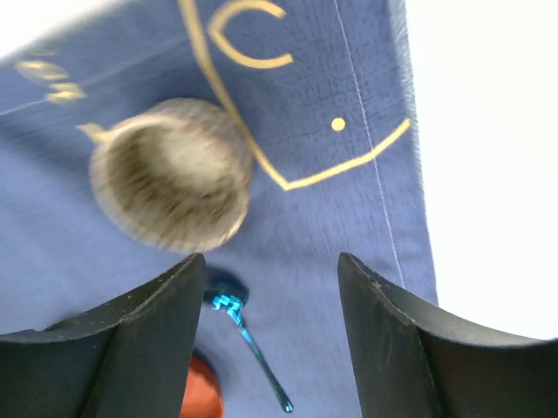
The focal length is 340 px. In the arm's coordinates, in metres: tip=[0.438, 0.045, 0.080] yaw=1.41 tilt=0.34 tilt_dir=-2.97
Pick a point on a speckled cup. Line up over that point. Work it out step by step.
Speckled cup: at (171, 169)
Going straight down, the gripper lands at: (282, 196)
Offset right in the image: about -0.062 m
Offset up in the image: about 0.016 m
Image right, in the arm's axes = (cos(yaw), sin(yaw)) = (cos(1.41), sin(1.41)) = (0.160, 0.987)
Image up, in the arm's axes = (-sin(yaw), cos(yaw)) = (-0.987, 0.160)
Move = offset right * image right + offset up * image up = -0.062 * (0.160, 0.987) + 0.016 * (-0.987, 0.160) = (-0.026, -0.059) m
Target = tip + move = (0.438, 0.045) + (-0.026, -0.059) = (0.412, -0.014) m
Distance to move = sqrt((-0.026)^2 + (-0.059)^2) = 0.064 m
Lined up already (within 0.02 m)? 0.064 >= 0.02, so no
